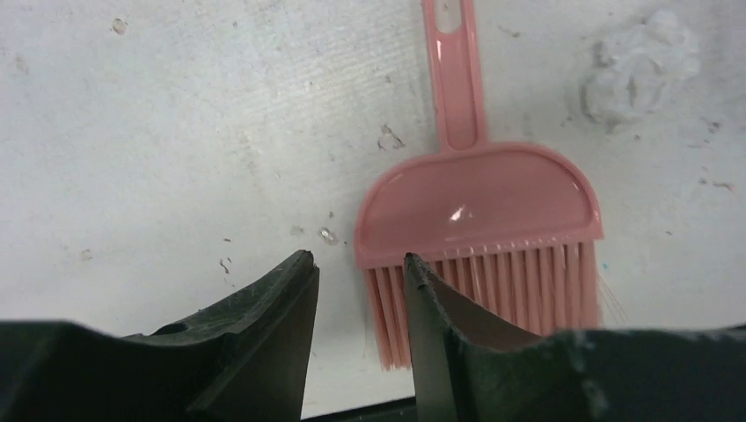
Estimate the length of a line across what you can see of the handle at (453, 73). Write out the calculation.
Real span ≈ 2.2 cm
Edges: (431, 76), (479, 71)
Span in the image = sqrt((479 - 431)^2 + (76 - 71)^2) = 48 px
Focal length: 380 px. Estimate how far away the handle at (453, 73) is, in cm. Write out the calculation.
Distance from the camera = focal length * real span / span in the image = 380 * 2.2 / 48 = 17.4 cm
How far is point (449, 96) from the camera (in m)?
0.179
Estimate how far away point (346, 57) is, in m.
0.179
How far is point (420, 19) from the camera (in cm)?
17.2
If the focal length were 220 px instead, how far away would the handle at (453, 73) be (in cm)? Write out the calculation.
Distance from the camera = focal length * real span / span in the image = 220 * 2.2 / 48 = 10.1 cm
